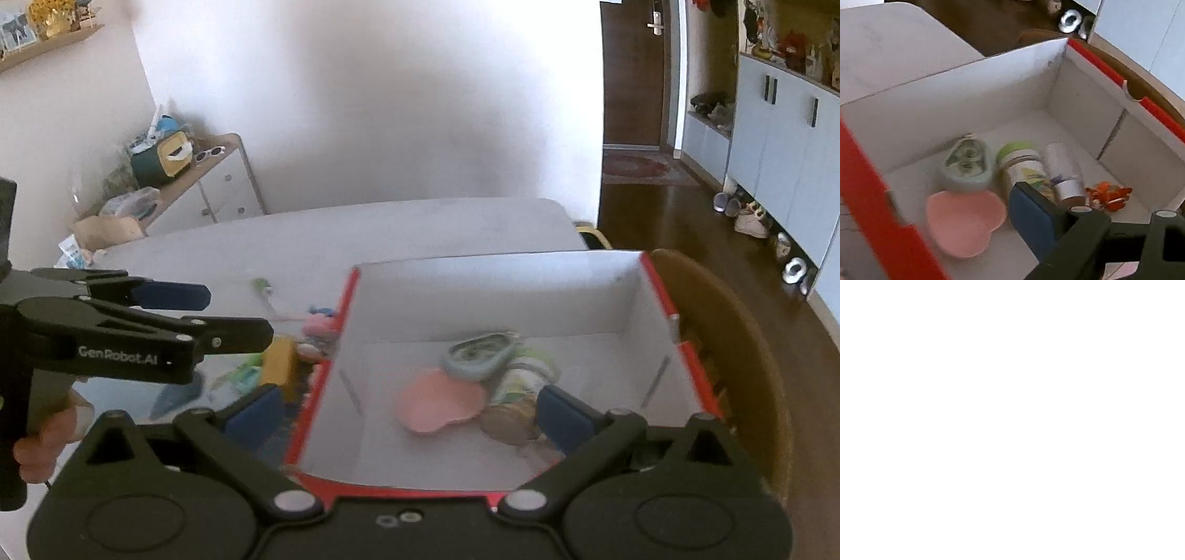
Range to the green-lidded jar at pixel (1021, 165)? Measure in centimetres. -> 35.7 cm
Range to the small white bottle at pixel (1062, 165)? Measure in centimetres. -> 37.6 cm
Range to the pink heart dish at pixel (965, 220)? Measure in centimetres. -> 32.6 cm
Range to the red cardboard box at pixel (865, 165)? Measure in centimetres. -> 24.2 cm
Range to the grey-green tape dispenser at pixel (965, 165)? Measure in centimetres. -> 35.5 cm
